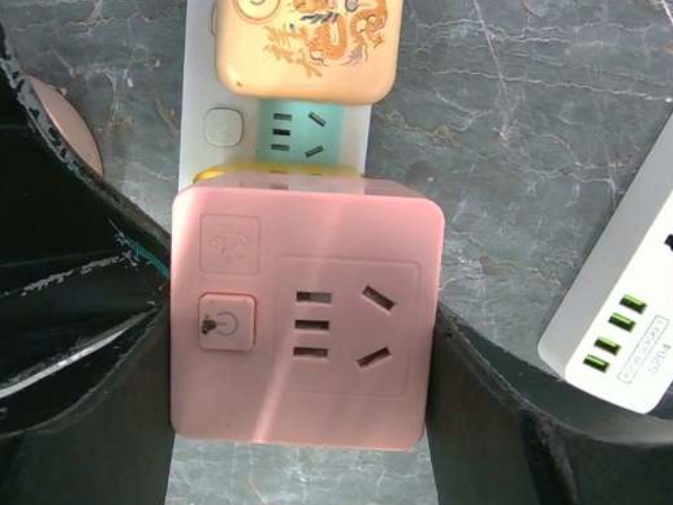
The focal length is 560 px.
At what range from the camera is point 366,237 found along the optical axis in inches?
4.79

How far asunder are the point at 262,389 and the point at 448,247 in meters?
0.170

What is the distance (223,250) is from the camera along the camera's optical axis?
4.77 inches

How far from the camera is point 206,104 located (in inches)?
9.02

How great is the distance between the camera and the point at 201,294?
12.2 centimetres

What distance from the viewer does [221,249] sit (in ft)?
0.397

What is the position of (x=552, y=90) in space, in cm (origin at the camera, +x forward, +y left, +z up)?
(26.2, -9.9, 7.5)

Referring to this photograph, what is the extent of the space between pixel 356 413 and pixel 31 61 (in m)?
0.225

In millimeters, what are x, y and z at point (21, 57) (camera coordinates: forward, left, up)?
(248, 144, 89)

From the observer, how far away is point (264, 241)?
0.121 meters

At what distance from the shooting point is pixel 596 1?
255 millimetres

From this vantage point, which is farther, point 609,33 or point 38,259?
point 609,33

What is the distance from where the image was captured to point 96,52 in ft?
0.819

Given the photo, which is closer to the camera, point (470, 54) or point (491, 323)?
point (470, 54)

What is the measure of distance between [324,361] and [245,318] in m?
0.020

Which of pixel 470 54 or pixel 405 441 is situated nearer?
pixel 405 441

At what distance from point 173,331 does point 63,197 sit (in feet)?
0.140

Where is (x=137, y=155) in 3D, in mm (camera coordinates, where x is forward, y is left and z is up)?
(260, 94, 46)

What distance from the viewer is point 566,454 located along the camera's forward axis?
0.215ft

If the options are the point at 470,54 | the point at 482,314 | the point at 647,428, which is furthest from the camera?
the point at 482,314

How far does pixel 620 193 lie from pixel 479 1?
11.2 centimetres

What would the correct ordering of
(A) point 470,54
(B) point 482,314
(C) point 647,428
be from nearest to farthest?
(C) point 647,428
(A) point 470,54
(B) point 482,314

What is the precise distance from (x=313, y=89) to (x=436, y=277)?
8.0cm
